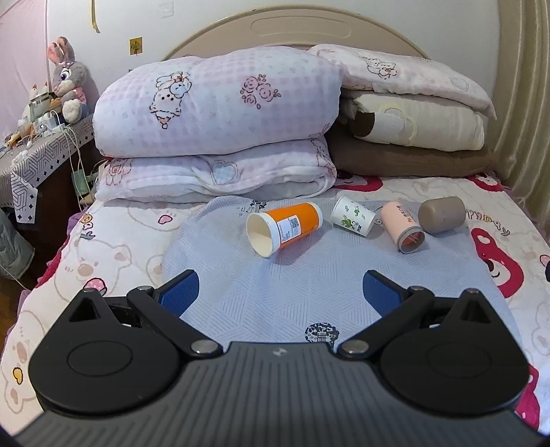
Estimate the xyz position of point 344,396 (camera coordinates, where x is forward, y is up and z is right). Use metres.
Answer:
(0.043, -0.040, 0.014)

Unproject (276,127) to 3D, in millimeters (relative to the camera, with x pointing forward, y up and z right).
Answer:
(538, 183, -2)

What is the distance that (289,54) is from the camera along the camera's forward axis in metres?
0.527

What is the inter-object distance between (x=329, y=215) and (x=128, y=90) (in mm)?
563

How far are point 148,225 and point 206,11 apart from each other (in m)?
0.923

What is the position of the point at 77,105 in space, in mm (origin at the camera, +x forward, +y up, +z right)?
(827, 486, -917)

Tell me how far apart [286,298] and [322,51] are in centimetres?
69.1

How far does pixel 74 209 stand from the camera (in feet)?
3.292

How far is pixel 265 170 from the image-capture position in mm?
589

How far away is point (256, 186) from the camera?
0.603 meters

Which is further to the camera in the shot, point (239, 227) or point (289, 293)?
point (239, 227)

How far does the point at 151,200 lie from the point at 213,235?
0.775 feet

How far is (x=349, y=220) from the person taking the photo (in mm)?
490

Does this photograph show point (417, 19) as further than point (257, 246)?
Yes

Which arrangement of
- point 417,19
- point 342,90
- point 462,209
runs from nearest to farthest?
point 462,209 < point 342,90 < point 417,19

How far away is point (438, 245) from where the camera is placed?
1.529 ft

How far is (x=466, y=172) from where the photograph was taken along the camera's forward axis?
0.690 metres

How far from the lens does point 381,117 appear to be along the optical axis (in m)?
0.607

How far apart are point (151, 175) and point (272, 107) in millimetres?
328

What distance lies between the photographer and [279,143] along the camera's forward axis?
592 mm

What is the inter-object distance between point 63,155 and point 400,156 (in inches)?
53.67

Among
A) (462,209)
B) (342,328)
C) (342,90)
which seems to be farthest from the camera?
(342,90)

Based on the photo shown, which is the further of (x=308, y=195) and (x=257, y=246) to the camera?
(x=308, y=195)
